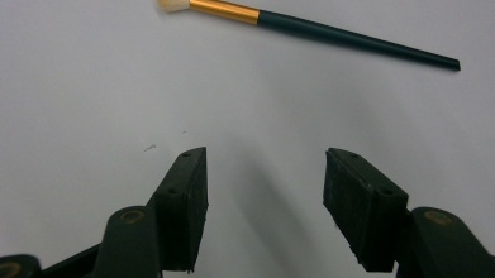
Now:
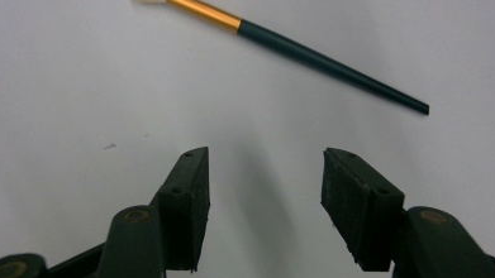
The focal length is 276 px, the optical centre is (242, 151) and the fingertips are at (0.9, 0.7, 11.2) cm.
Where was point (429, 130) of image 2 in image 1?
[462, 89]
